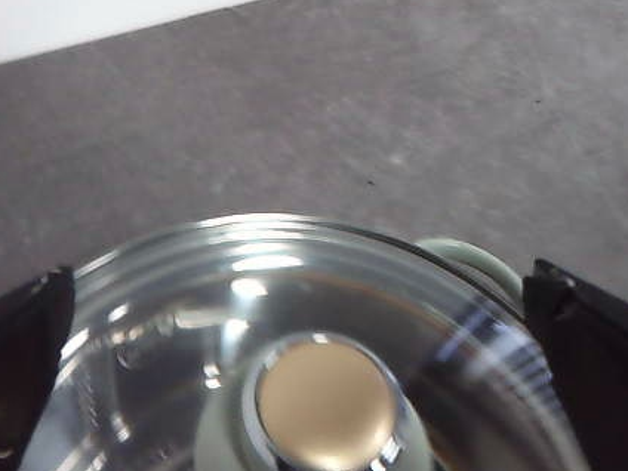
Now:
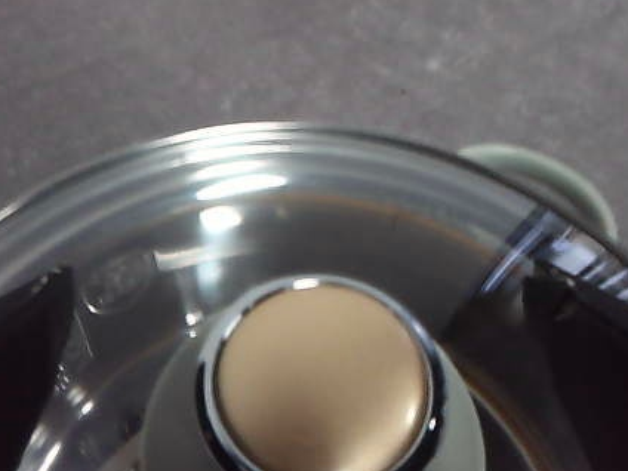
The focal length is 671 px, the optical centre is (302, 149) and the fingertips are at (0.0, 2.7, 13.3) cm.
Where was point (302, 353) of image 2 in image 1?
[314, 384]
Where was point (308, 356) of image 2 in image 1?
[319, 386]
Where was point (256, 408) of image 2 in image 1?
[284, 417]
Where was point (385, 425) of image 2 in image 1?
[368, 434]
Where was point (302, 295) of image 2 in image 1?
[316, 345]
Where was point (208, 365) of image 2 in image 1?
[250, 387]
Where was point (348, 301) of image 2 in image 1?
[346, 352]
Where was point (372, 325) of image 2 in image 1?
[361, 369]
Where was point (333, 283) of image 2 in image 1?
[335, 339]
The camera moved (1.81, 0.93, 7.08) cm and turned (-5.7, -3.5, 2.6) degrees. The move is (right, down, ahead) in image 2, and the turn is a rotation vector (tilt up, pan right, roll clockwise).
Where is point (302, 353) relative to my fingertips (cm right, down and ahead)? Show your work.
Match in image 1: (314, 384)
Lens distortion: small
Corrected for the turn = (314, 384) rotated by (5.7, 3.5, -2.6) degrees = (363, 310)
Parallax in x = 363 - 302 = 61 px
Pixels from centre = 363 - 302 = 61 px
Depth = (focal length * move right - pixels from centre * move ahead) / parallax = (671 * 1.81 - 61 * 7.08) / 61 = (1214.51 - 431.88) / 61 = 782.63 / 61 = 12.8 cm
Right of the camera = (x - centre x) * depth / focal length = (302 - 302) * 12.8 / 671 = 0.0 cm
Down from the camera = (y - centre y) * depth / focal length = (353 - 149) * 12.8 / 671 = 3.9 cm
Offset = (right, down, depth) - fingertips = (0.0, 3.9, 12.8) - (0.0, 2.7, 13.3) = (0.0, 1.2, -0.5) cm
Between the fingers? yes
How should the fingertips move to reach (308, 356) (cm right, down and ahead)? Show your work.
Match in image 1: (319, 386)
Lens distortion: small
Corrected for the turn = (319, 386) rotated by (5.7, 3.5, -2.6) degrees = (368, 312)
Parallax in x = 368 - 308 = 60 px
Pixels from centre = 368 - 302 = 66 px
Depth = (focal length * move right - pixels from centre * move ahead) / parallax = (671 * 1.81 - 66 * 7.08) / 60 = (1214.51 - 467.28) / 60 = 747.23 / 60 = 12.5 cm
Right of the camera = (x - centre x) * depth / focal length = (308 - 302) * 12.5 / 671 = 0.1 cm
Down from the camera = (y - centre y) * depth / focal length = (356 - 149) * 12.5 / 671 = 3.9 cm
Offset = (right, down, depth) - fingertips = (0.1, 3.9, 12.5) - (0.0, 2.7, 13.3) = (0.1, 1.2, -0.8) cm
Between the fingers? yes
